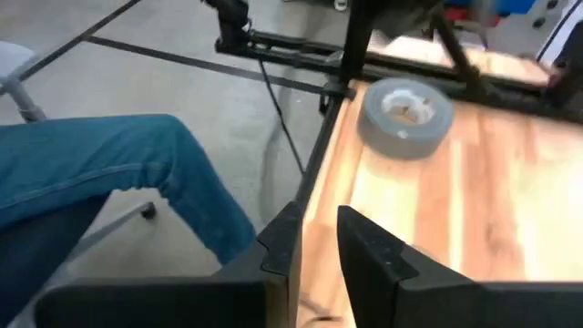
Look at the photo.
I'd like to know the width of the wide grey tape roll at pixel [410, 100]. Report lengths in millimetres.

124 mm

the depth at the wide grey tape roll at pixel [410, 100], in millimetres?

475 mm

